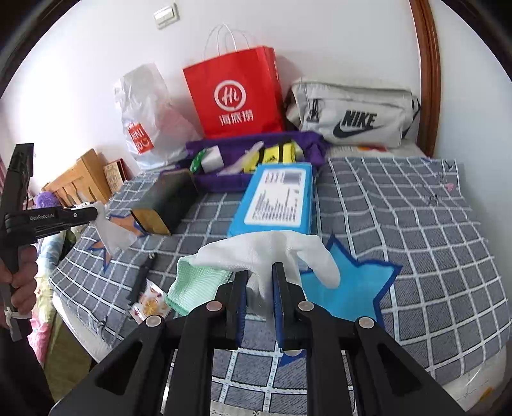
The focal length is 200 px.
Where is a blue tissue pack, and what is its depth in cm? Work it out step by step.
Pixel: (278, 197)
Endpoints: (241, 200), (312, 198)
Apparent span = sqrt((312 - 241)**2 + (200 - 198)**2) = 71 px
Real span ~ 9.2 cm
Distance = focal length * real span / apparent span = 200 * 9.2 / 71 = 25.9 cm
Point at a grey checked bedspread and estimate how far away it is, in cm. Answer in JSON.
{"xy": [402, 211], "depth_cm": 25.4}
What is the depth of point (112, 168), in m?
0.771
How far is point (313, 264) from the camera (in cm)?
12.7
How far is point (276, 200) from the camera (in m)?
0.242
